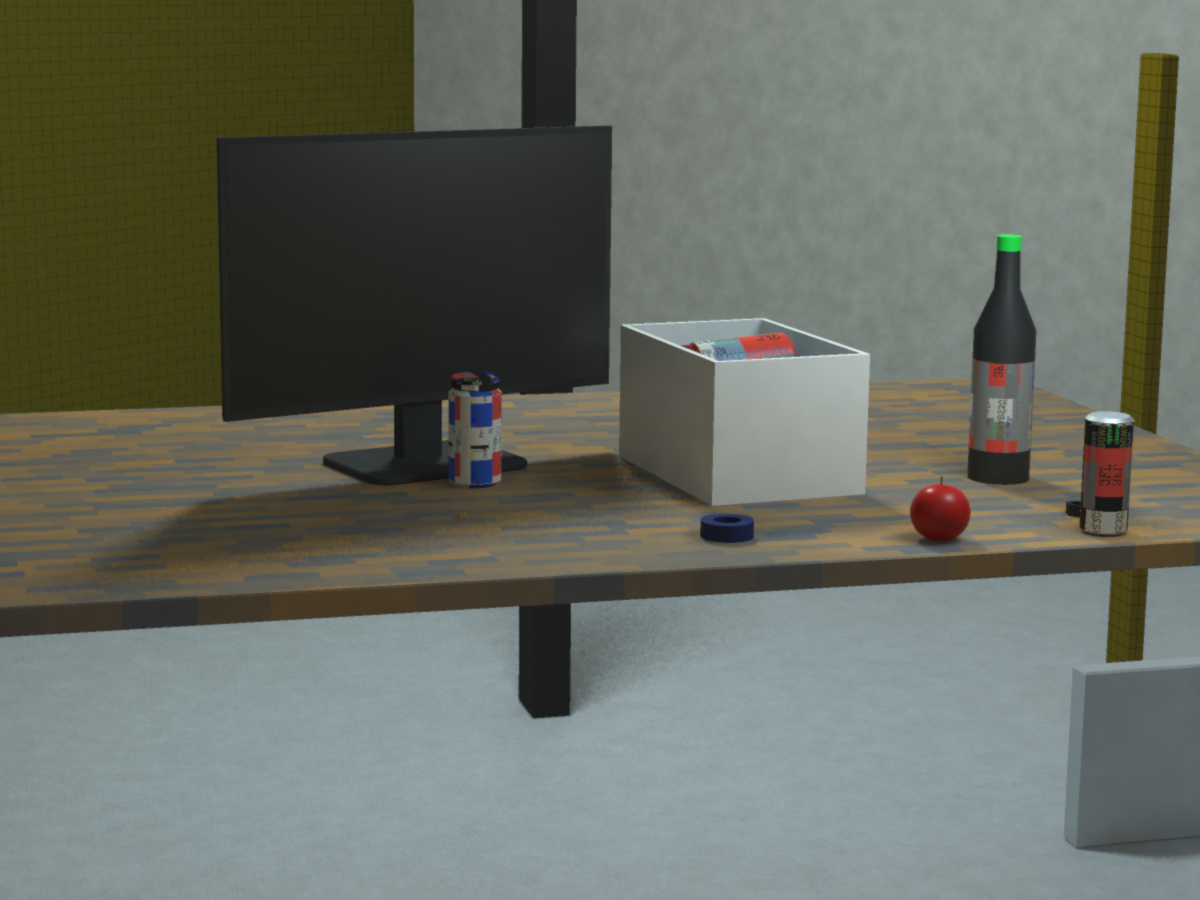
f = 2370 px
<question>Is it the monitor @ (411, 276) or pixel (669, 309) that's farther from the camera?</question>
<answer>pixel (669, 309)</answer>
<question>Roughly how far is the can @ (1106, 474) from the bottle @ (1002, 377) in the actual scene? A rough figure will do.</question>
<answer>about 29 cm</answer>
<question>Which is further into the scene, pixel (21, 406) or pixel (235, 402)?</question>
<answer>pixel (21, 406)</answer>
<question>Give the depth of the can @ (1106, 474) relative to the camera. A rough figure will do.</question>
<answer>about 262 cm</answer>
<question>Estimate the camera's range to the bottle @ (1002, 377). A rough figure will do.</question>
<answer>about 288 cm</answer>
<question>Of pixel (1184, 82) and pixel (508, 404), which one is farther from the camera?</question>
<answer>pixel (1184, 82)</answer>
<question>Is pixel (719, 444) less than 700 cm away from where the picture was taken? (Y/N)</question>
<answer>Y</answer>
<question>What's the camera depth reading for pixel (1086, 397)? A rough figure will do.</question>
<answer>about 636 cm</answer>
